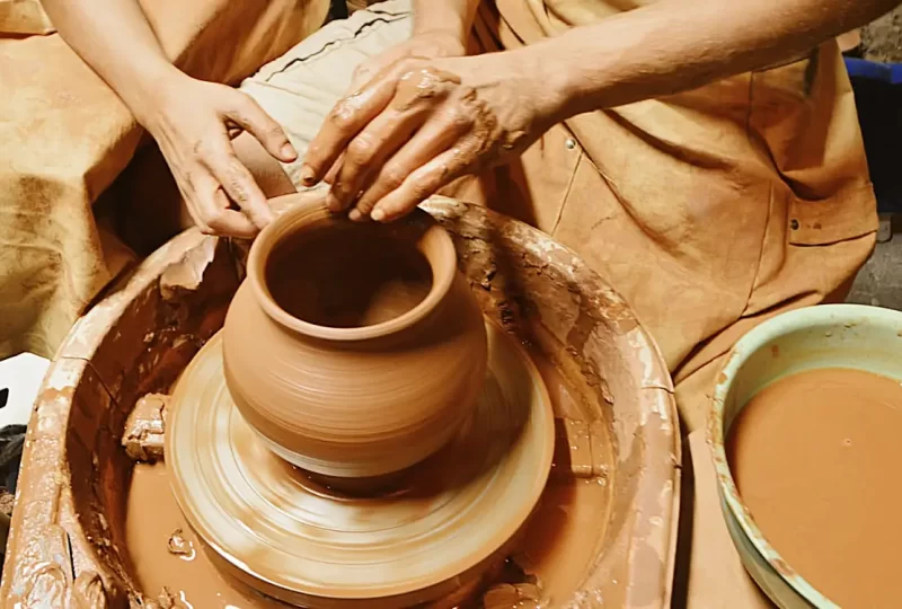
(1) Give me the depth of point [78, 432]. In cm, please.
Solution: about 85.6 cm
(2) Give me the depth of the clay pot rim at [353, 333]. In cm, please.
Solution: about 74.6 cm
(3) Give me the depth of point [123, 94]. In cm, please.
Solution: about 92.0 cm
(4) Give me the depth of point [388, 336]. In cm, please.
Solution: about 75.0 cm
